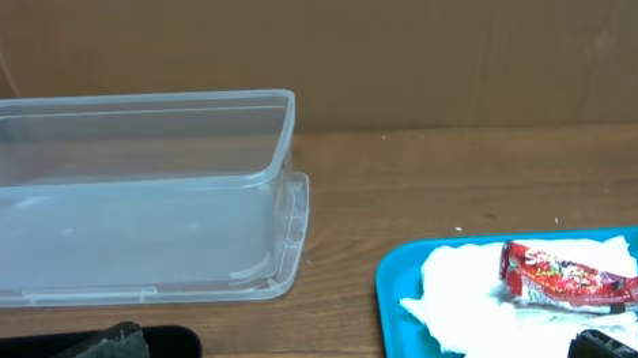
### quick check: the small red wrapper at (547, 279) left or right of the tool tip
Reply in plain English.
For alignment with the small red wrapper at (547, 279), the direction of travel is right.

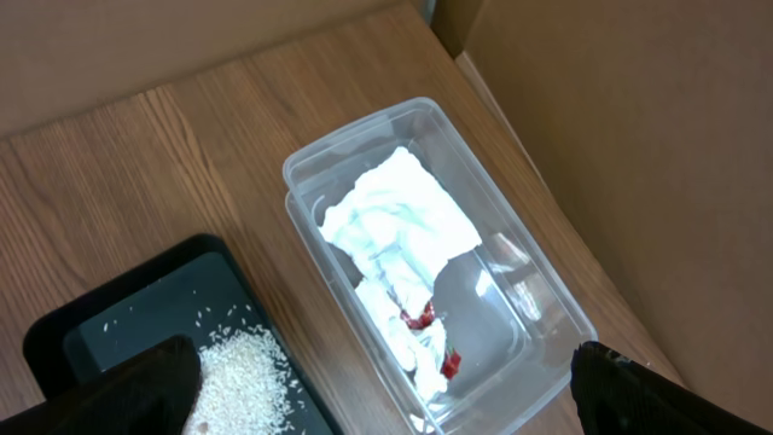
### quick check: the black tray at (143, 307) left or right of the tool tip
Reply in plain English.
For alignment with the black tray at (143, 307), the direction of travel is left.

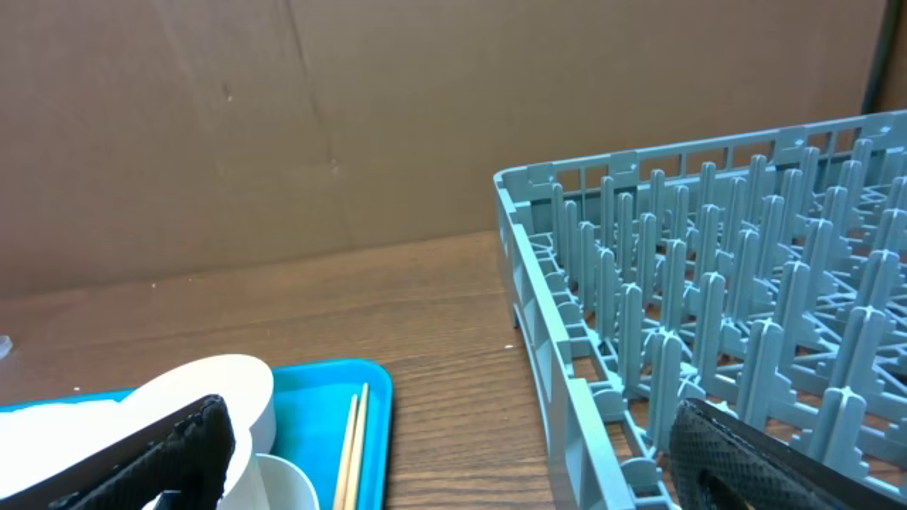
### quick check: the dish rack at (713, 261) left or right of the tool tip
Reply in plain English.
For alignment with the dish rack at (713, 261), the direction of travel is right.

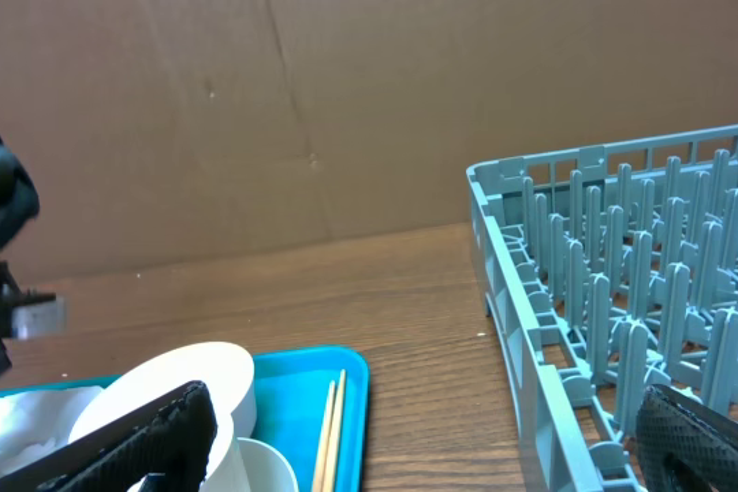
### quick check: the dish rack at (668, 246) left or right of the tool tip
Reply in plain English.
For alignment with the dish rack at (668, 246), the direction of travel is right.

